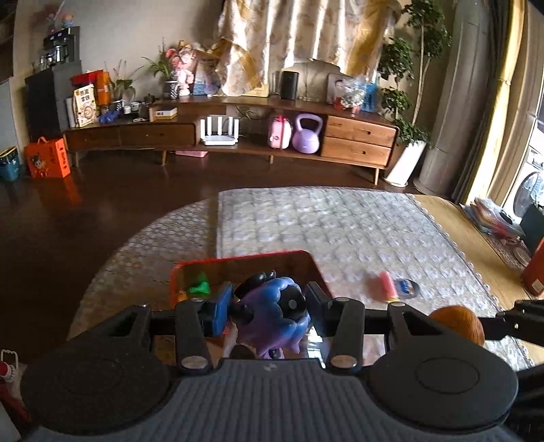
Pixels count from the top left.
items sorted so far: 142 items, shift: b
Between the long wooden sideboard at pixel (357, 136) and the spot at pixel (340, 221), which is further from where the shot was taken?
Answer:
The long wooden sideboard
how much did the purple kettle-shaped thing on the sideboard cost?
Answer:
i can't tell its price from a photo.
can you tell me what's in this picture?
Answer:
a gripper reaches over a table with an open box on it, in a room with a long wooden sideboard, plants and curtains at the back.
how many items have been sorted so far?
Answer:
142 items
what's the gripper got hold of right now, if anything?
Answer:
it looks like it's holding a dark blue, bumpy round thing between its jaws.
